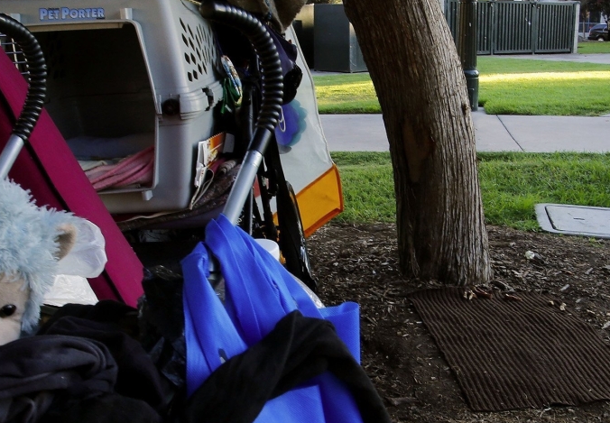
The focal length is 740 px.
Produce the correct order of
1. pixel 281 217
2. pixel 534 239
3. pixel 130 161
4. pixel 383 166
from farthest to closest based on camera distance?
1. pixel 383 166
2. pixel 534 239
3. pixel 130 161
4. pixel 281 217

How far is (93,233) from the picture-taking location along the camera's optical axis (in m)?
1.49

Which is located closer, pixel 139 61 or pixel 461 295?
pixel 461 295

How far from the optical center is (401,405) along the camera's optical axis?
2645 millimetres

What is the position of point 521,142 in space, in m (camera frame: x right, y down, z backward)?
(2.12, -0.67, -7.11)

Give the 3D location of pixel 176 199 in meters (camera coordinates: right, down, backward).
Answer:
(-0.51, -0.04, -2.98)

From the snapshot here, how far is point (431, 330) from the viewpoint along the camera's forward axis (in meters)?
3.13

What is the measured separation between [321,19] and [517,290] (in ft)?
37.8

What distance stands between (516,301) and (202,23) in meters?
1.90

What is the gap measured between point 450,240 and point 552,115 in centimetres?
577

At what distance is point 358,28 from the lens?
3396 mm

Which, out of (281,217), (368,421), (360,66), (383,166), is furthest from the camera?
(360,66)

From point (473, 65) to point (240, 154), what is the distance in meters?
5.07

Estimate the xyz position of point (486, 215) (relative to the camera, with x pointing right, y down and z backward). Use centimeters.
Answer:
(119, 3, -472)

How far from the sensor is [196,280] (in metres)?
1.27

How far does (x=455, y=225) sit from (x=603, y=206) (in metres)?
2.04

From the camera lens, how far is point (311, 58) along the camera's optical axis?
595 inches

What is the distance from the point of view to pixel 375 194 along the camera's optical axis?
5.36m

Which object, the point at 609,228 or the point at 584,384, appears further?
the point at 609,228

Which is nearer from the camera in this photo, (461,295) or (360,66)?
(461,295)

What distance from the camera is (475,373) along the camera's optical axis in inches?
111

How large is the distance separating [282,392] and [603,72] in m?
15.9

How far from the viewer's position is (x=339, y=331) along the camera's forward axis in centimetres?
141
